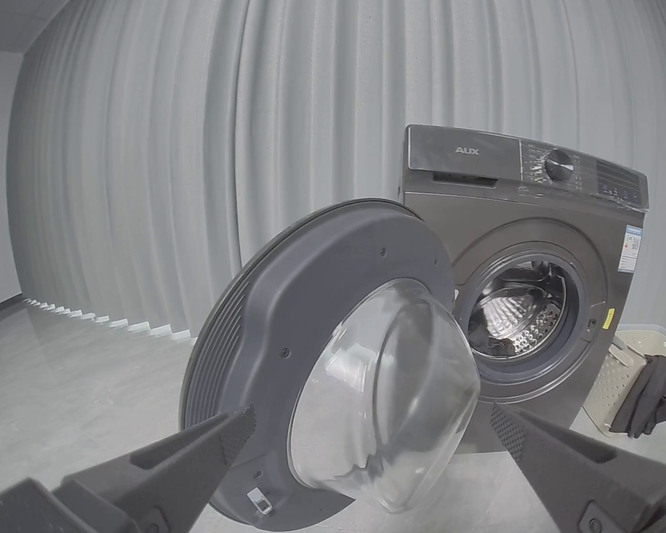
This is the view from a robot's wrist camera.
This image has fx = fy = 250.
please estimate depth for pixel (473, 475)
49.2 cm
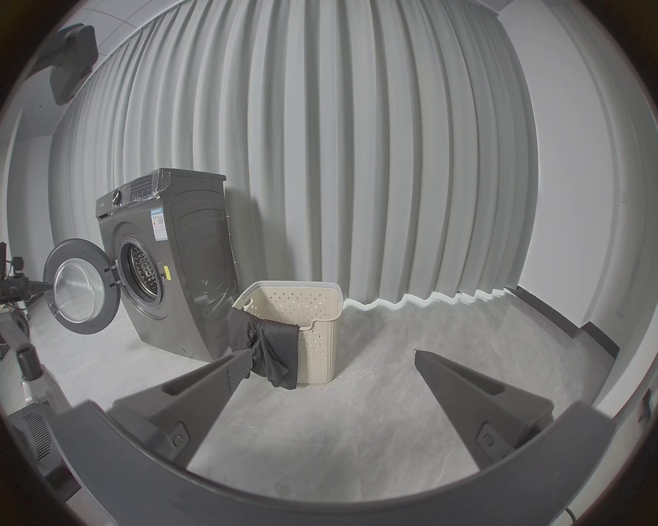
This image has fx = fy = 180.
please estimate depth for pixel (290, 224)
104.3 cm
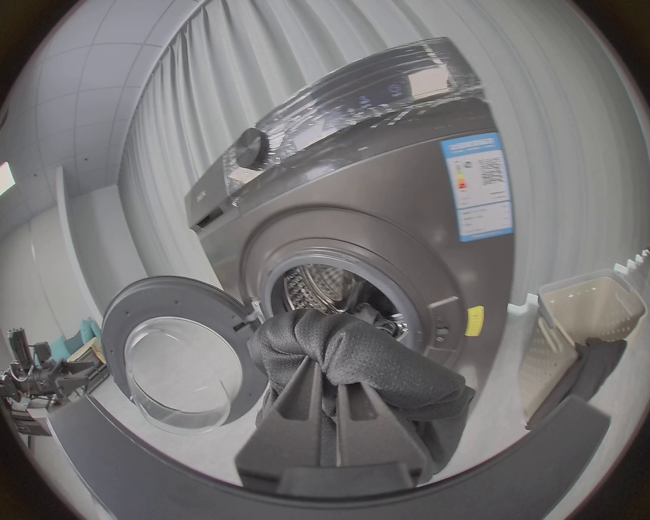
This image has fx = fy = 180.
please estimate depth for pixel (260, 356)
8.7 cm
